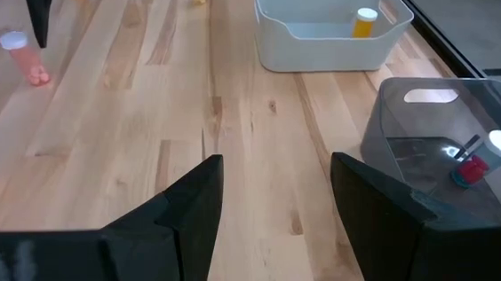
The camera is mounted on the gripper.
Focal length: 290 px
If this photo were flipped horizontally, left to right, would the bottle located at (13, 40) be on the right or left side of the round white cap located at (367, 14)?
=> Right.
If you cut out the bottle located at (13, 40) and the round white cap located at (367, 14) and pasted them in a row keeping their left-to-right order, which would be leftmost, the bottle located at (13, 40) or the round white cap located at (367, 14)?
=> The bottle.
